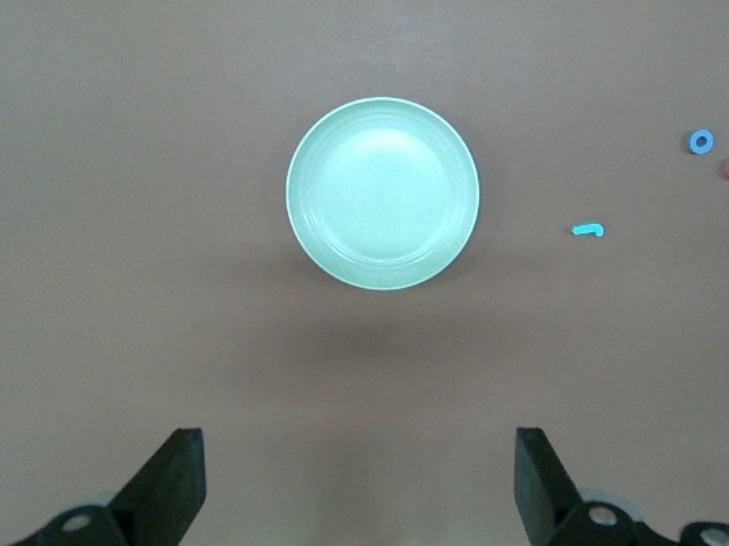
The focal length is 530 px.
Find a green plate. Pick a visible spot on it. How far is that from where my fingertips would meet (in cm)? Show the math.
Where the fingertips would meet: pixel (361, 440), depth ~ 16.4 cm
Green plate: pixel (382, 179), depth ~ 55.6 cm
Forward = object depth - fingertip depth = 55.6 - 16.4 = 39.2 cm
Right of the fingertips ~ -0.2 cm
Down from the fingertips ~ -12.6 cm
Distance = sqrt(forward**2 + right**2 + down**2) = sqrt(39.2**2 + (-0.2)**2 + (-12.6)**2) = 41.2 cm
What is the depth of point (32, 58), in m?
0.538
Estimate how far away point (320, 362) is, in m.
0.600
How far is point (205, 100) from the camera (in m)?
0.546
